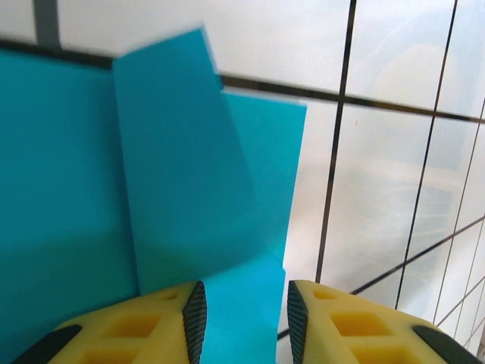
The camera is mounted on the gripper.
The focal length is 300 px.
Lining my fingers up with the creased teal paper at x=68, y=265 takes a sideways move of 4 cm left.
